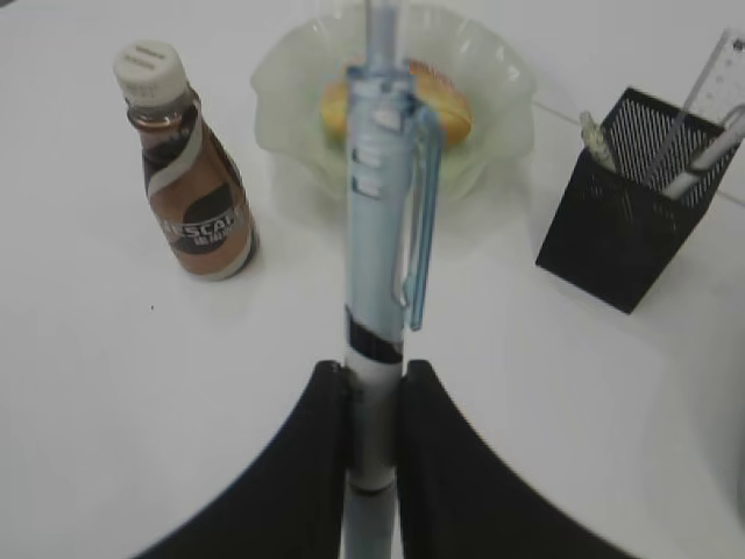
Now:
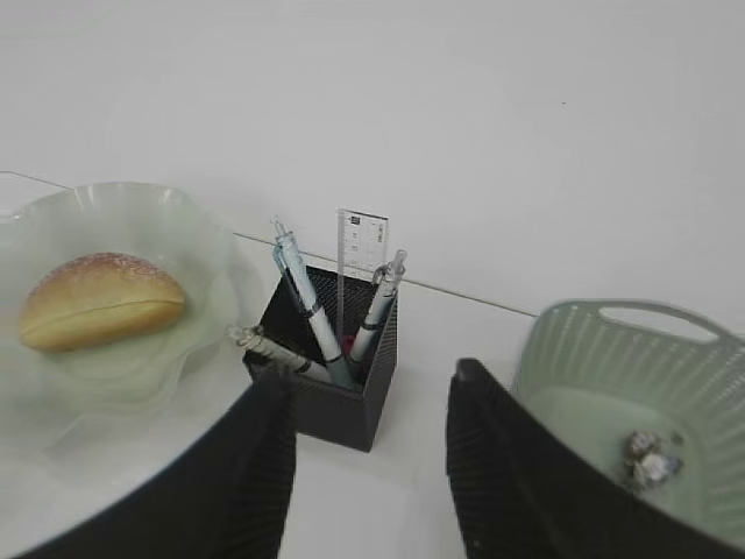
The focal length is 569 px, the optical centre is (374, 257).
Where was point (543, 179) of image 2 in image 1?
out of view
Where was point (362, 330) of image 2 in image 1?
[685, 174]
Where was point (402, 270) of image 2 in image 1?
out of view
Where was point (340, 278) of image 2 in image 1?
[681, 115]
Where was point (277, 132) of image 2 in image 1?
[567, 14]
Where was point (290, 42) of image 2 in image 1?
out of view
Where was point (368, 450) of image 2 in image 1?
[629, 312]
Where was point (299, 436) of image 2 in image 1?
[557, 277]
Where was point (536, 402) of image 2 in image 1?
out of view
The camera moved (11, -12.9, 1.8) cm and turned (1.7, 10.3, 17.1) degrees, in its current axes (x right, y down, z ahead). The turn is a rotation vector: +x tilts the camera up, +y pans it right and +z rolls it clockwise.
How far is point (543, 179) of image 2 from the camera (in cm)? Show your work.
Match in image 1: out of view, so can't triangulate
Depth by eye: about 53.6 cm
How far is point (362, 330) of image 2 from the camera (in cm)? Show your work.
Match in image 1: (685, 174)
Lens distortion: small
Without the rotation = (685, 174) rotated by (-1.7, -10.3, -17.1) degrees = (531, 130)
Parallax in y = 130 - 330 = -200 px
Pixels from centre = 130 - 257 = -127 px
Depth = (focal length * move down - pixels from centre * move ahead) / parallax = (569 * (-12.9) - (-127) * 1.8) / (-200) = (-7340.1 - (-228.6)) / (-200) = -7111.5 / (-200) = 35.6 cm
